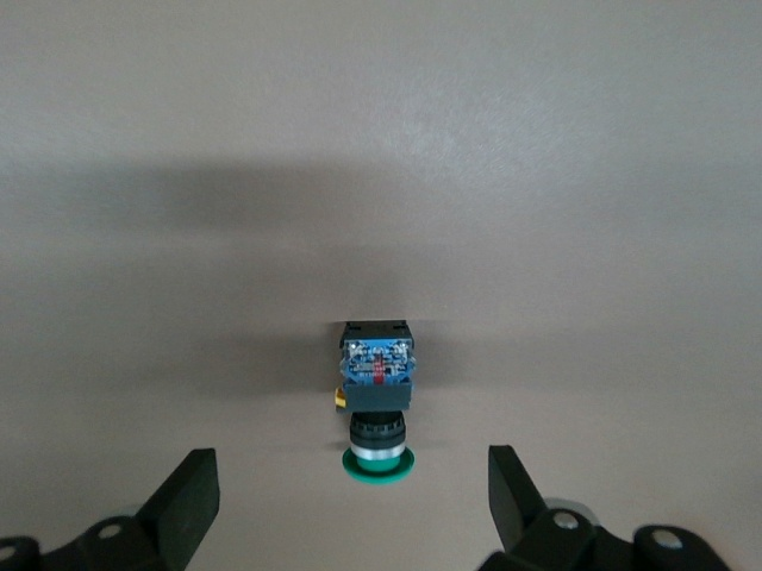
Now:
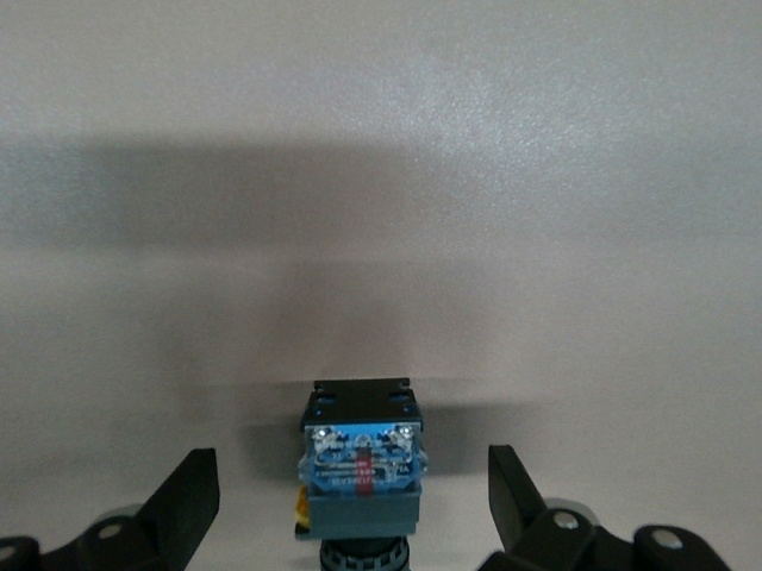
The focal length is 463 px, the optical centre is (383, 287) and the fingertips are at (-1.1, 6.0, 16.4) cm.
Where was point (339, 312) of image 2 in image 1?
[361, 276]
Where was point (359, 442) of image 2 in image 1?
[376, 350]
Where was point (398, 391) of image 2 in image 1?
[398, 326]
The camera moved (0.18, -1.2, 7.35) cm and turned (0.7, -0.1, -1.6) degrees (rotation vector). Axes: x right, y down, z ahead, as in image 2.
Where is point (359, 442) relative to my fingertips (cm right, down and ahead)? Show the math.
Match in image 1: (376, 350)
Lens distortion: small
With the camera's turn undone = (376, 350) rotated by (-0.7, 0.1, 1.6) degrees = (375, 356)
Parallax in y = 356 - 442 = -86 px
Pixels from centre = 356 - 287 = 69 px
Depth = (focal length * move down - pixels from centre * move ahead) / parallax = (463 * (-1.2) - 69 * 7.35) / (-86) = (-555.6 - 507.15) / (-86) = -1062.75 / (-86) = 12.4 cm
Right of the camera = (x - centre x) * depth / focal length = (359 - 383) * 12.4 / 463 = -0.6 cm
Down from the camera = (y - centre y) * depth / focal length = (442 - 287) * 12.4 / 463 = 4.2 cm
From the fingertips = (right, down, depth) - fingertips = (-0.6, 4.2, 12.4) - (-1.1, 6.0, 16.4) = (0.5, -1.8, -4.0) cm
Would closing now pinch that exact spot? no
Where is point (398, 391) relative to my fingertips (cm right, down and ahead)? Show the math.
Match in image 1: (398, 326)
Lens distortion: small
With the camera's turn undone = (398, 326) rotated by (-0.7, 0.1, 1.6) degrees = (398, 332)
Parallax in y = 332 - 391 = -59 px
Pixels from centre = 332 - 287 = 45 px
Depth = (focal length * move down - pixels from centre * move ahead) / parallax = (463 * (-1.2) - 45 * 7.35) / (-59) = (-555.6 - 330.75) / (-59) = -886.35 / (-59) = 15.0 cm
Right of the camera = (x - centre x) * depth / focal length = (398 - 383) * 15.0 / 463 = 0.5 cm
Down from the camera = (y - centre y) * depth / focal length = (391 - 287) * 15.0 / 463 = 3.4 cm
From the fingertips = (right, down, depth) - fingertips = (0.5, 3.4, 15.0) - (-1.1, 6.0, 16.4) = (1.6, -2.6, -1.4) cm
Would closing now pinch that exact spot? no
